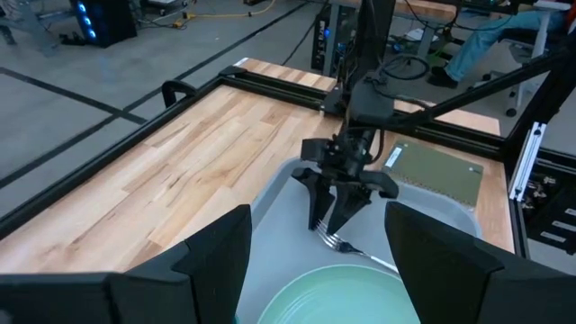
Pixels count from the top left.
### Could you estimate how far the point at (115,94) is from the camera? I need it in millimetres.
2505 mm, roughly.

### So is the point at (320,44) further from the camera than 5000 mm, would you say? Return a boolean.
False

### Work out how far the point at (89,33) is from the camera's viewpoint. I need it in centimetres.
Its depth is about 311.4 cm.

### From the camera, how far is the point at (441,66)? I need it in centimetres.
The point at (441,66) sits about 287.4 cm away.

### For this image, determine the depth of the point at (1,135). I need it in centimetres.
About 204.0 cm from the camera.

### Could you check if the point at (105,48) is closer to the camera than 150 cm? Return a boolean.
False

